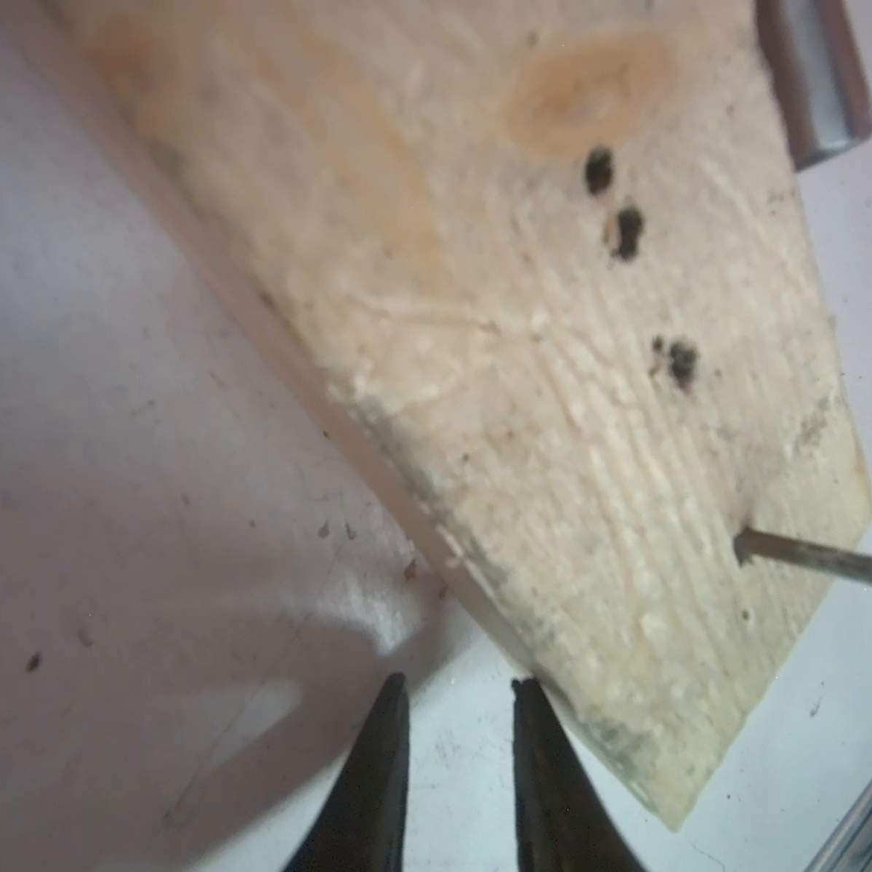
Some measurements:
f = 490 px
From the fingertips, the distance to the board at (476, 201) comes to 3.3 inches.
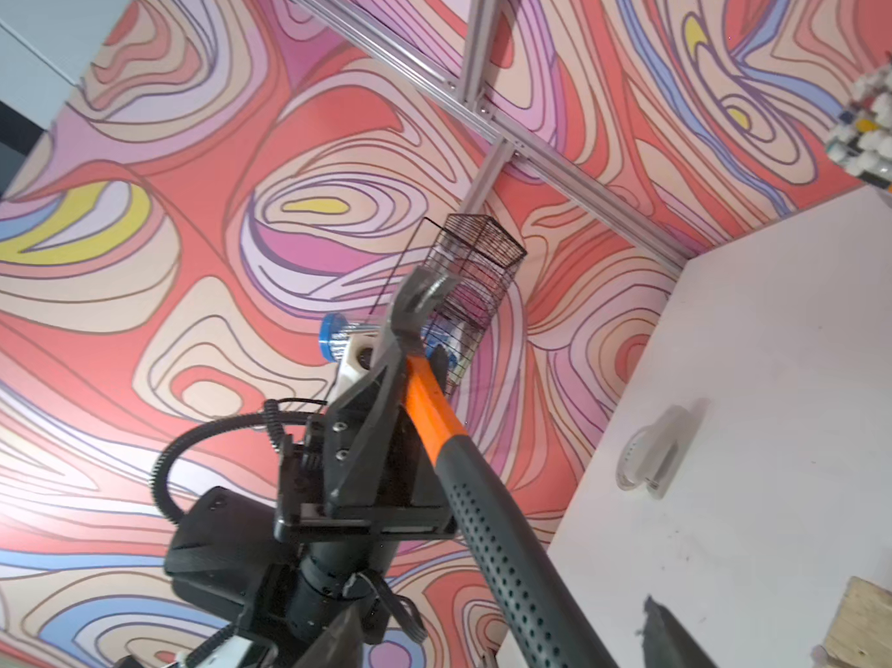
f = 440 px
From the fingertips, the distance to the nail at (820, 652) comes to 10.1 inches.
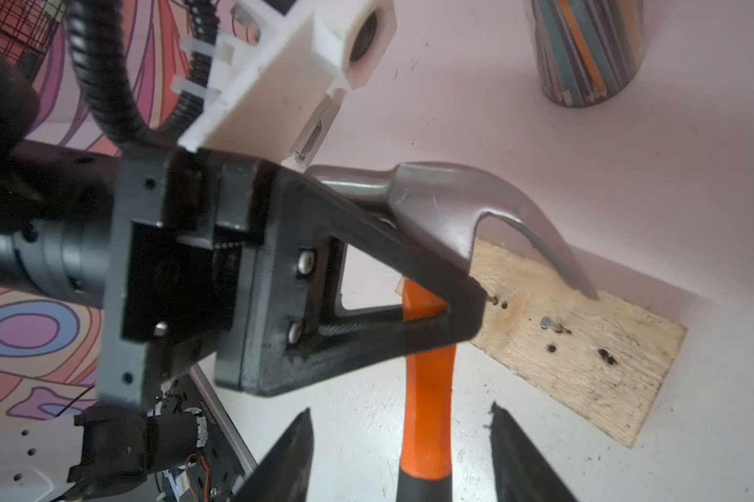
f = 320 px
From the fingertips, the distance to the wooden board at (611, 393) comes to 7.0 inches.
